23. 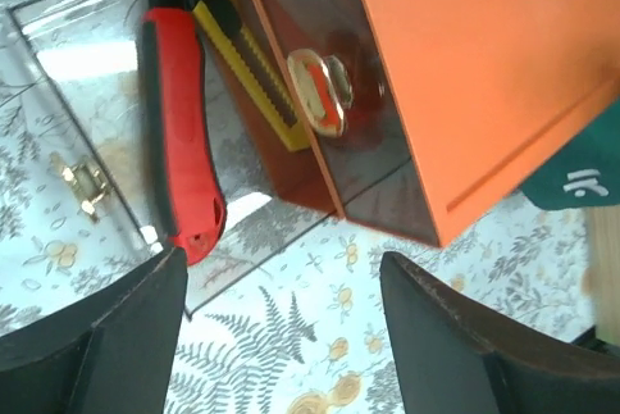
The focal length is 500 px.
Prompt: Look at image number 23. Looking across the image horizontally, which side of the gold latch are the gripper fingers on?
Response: Right

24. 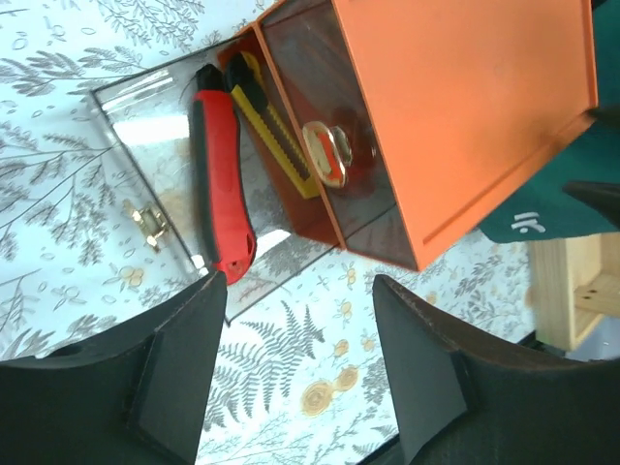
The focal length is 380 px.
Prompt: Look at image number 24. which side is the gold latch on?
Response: Left

